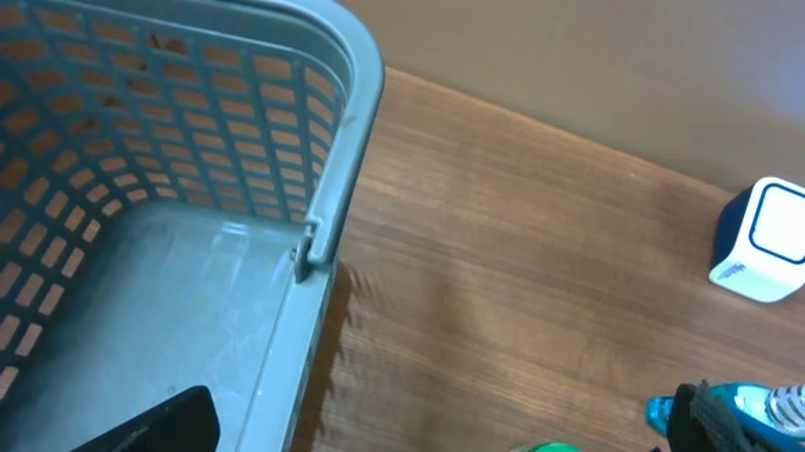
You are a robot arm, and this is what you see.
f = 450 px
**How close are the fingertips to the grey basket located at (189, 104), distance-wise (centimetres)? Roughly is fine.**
About 34 cm straight-line.

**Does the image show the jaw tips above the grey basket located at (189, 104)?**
No.

